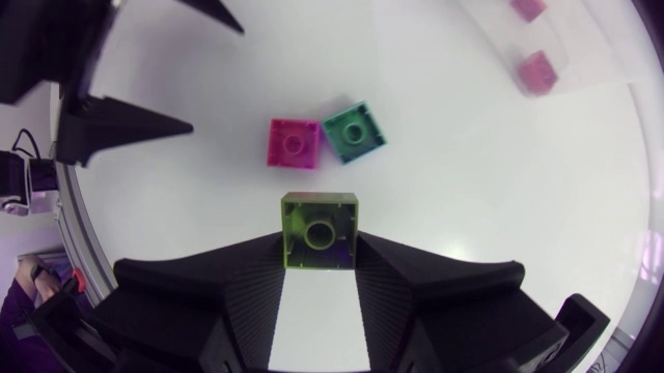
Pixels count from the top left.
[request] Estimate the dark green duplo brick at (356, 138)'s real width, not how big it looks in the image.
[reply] 3.1 cm
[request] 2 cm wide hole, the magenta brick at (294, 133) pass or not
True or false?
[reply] false
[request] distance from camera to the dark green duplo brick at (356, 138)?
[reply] 14.6 cm
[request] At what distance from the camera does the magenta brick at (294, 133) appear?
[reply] 15.1 cm
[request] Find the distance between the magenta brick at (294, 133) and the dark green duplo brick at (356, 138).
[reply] 4.0 cm
